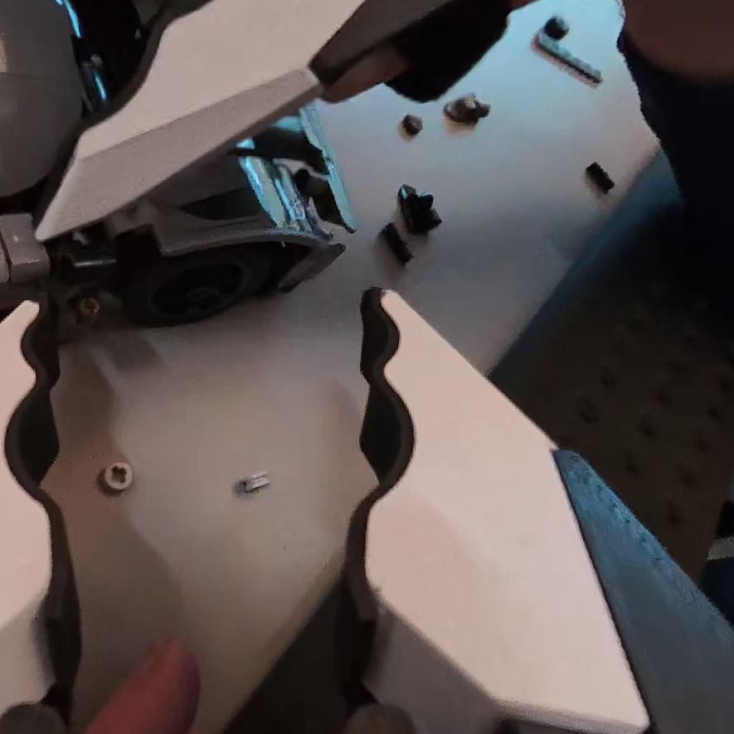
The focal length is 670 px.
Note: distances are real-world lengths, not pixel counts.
The straight-line distance between the spot at <425, 526> and the spot at <214, 500> is 4 inches.
The camera sees the spot at <341, 537> at a depth of 8 inches.
Out of the spot at <425, 526> and the spot at <270, 469>, the one further from the camera is the spot at <270, 469>.
Along the camera's viewing axis, the spot at <342, 93> is 5 inches out.
Relative to the camera, the spot at <405, 533> sits at a depth of 3 inches.
The camera is separated from the spot at <214, 500> by 7 inches.
